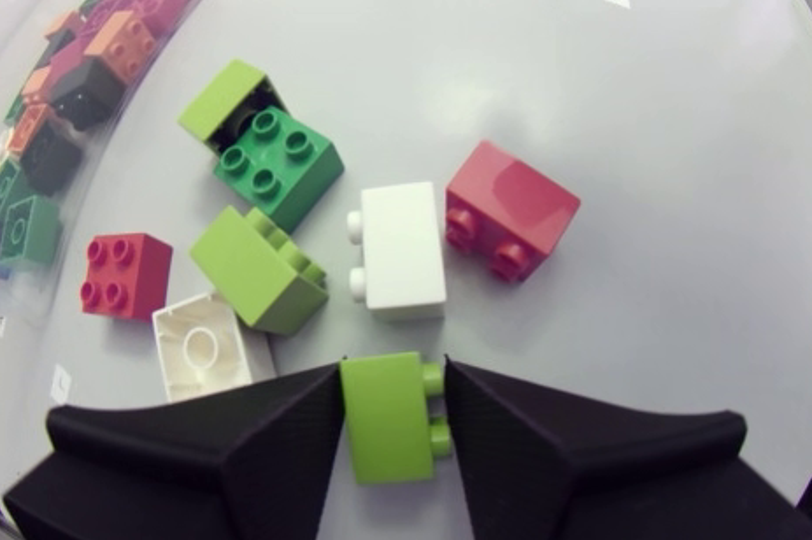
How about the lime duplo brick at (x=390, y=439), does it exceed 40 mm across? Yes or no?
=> No
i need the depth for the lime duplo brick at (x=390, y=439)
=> 9 cm
